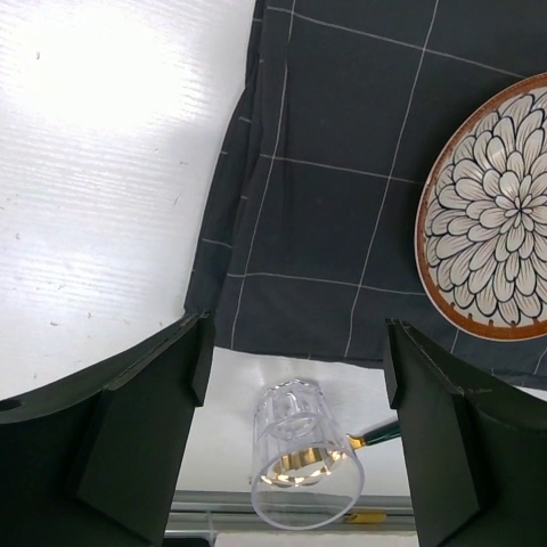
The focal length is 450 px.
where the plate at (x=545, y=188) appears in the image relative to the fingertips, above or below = above
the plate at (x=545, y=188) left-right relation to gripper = right
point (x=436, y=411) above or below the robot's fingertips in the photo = below
